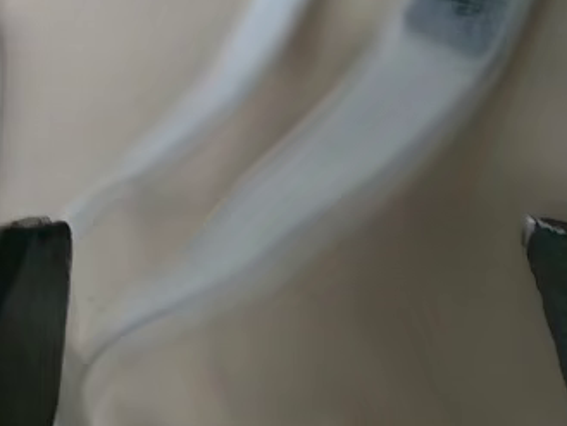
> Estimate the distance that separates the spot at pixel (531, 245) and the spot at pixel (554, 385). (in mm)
~20 millimetres
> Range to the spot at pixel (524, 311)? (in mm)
Around 104 millimetres.
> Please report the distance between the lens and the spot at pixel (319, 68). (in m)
About 0.147 metres from the camera.
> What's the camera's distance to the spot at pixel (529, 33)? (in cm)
Roughly 10.7 centimetres from the viewpoint.
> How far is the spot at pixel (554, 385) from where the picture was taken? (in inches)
Looks like 4.0 inches.
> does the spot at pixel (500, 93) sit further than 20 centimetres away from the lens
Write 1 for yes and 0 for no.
0
